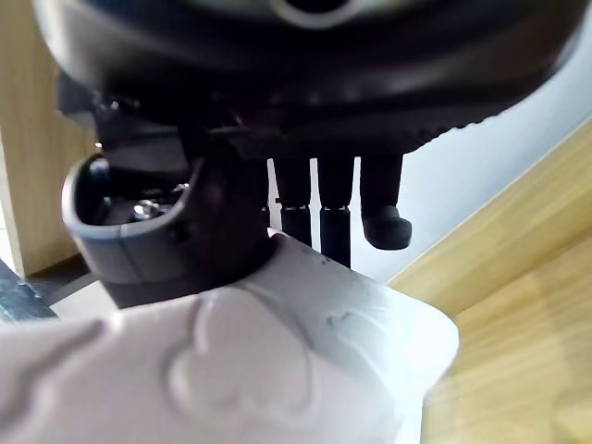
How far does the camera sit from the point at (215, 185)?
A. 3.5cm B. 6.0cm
B
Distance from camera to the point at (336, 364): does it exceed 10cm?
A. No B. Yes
A
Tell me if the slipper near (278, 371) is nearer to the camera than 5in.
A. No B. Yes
B
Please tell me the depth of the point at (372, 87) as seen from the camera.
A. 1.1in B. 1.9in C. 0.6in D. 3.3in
B
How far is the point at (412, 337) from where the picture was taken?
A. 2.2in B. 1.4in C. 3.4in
C
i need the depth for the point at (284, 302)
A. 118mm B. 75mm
B
